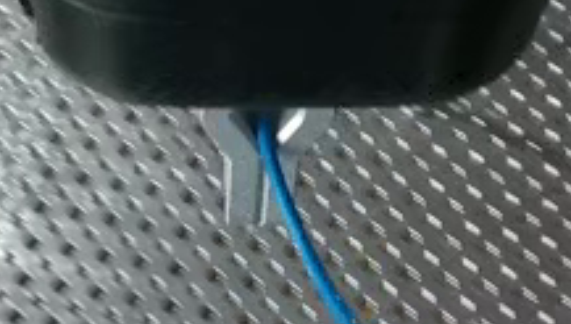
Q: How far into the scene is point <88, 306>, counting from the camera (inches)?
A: Roughly 16.2 inches from the viewpoint.
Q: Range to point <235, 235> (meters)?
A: Roughly 0.428 meters.
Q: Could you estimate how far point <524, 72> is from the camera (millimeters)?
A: The depth is 473 millimeters.
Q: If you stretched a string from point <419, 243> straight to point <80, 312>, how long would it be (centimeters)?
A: Around 18.4 centimeters, point to point.
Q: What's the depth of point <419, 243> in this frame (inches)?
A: 17.3 inches or so.
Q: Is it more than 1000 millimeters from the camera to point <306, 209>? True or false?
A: false
